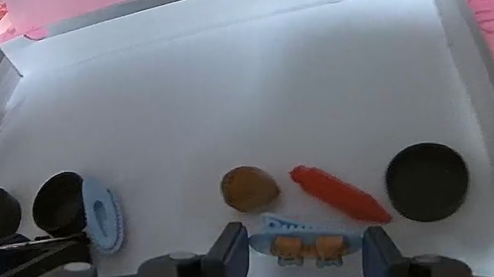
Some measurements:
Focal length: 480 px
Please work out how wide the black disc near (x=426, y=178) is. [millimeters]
Around 32 millimeters, I'd say.
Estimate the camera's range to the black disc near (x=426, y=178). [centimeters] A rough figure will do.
19 centimeters, roughly.
